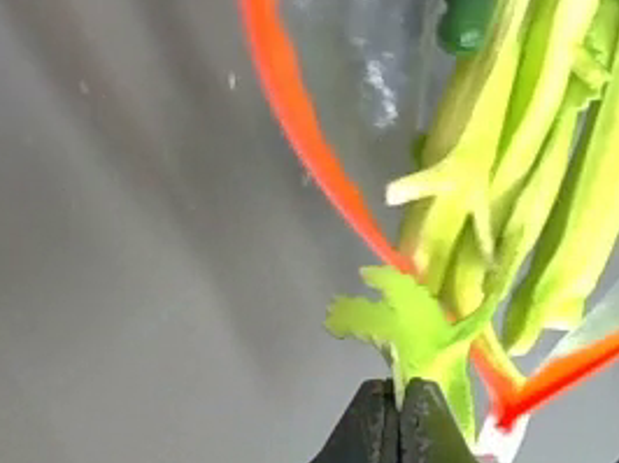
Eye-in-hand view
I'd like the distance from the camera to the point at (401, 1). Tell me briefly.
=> The range from the camera to the point at (401, 1) is 255 mm.
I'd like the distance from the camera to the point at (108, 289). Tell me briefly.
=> The range from the camera to the point at (108, 289) is 224 mm.
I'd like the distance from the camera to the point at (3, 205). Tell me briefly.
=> The range from the camera to the point at (3, 205) is 205 mm.
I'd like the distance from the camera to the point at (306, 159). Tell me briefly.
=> The range from the camera to the point at (306, 159) is 242 mm.
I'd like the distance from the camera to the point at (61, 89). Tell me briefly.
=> The range from the camera to the point at (61, 89) is 206 mm.
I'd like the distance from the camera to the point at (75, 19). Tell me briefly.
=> The range from the camera to the point at (75, 19) is 205 mm.
